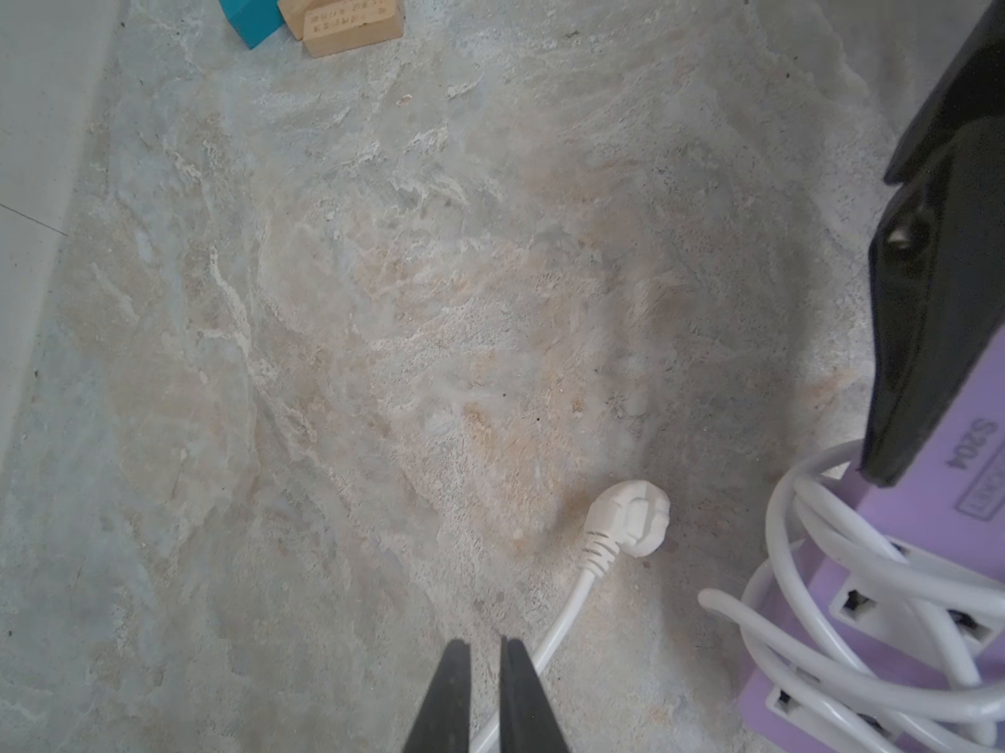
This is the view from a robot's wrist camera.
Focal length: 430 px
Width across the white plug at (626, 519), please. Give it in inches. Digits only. 1.8
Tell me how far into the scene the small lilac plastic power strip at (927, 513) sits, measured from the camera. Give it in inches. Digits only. 4.7
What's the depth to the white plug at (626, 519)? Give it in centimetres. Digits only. 21.5
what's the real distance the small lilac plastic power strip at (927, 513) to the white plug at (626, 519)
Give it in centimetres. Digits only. 11.2
